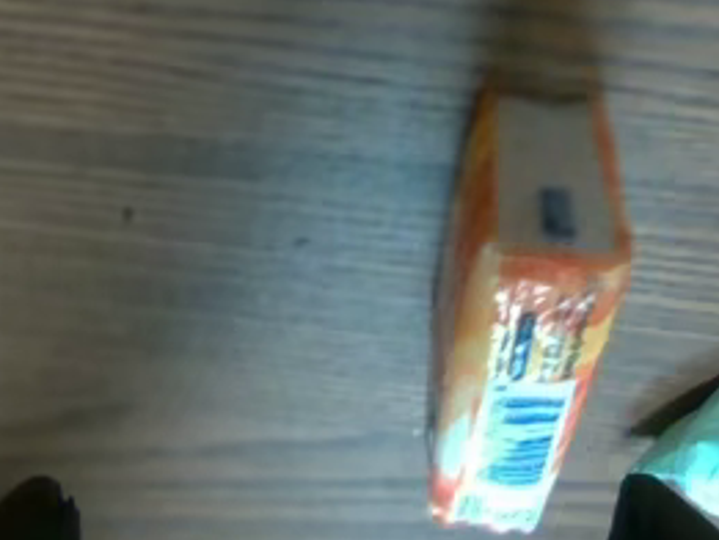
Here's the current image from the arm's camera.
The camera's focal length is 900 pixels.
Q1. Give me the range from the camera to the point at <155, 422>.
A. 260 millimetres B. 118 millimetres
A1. A

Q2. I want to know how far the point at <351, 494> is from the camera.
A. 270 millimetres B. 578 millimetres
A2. A

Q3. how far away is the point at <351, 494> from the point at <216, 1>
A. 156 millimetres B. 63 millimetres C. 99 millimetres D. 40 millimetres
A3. A

